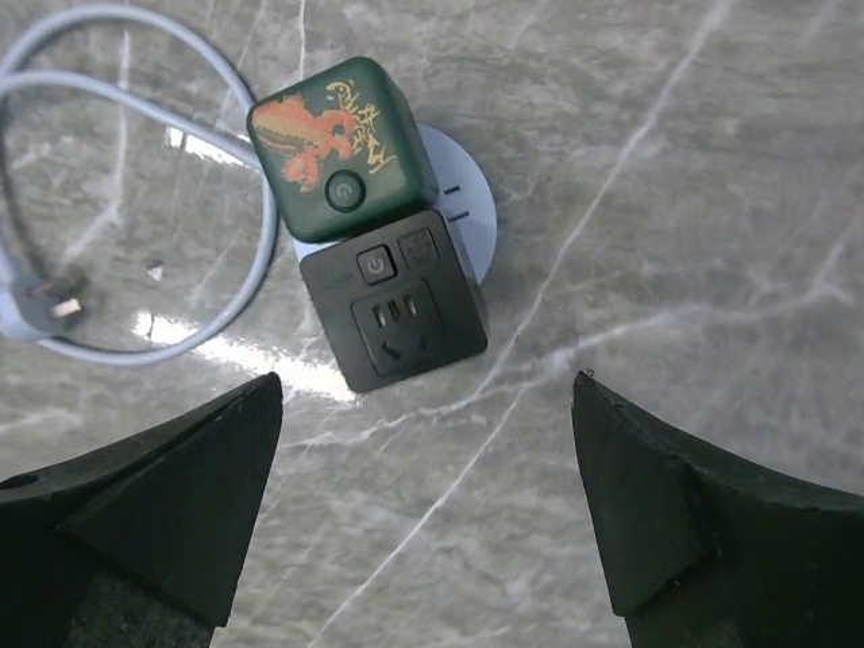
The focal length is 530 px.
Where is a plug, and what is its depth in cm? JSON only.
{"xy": [34, 311], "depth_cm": 28.9}
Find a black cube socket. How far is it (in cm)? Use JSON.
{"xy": [394, 296], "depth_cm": 20.1}
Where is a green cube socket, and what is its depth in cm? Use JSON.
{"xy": [338, 142], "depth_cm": 19.4}
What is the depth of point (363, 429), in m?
0.31
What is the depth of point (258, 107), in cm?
19.6
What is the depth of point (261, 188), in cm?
28.9
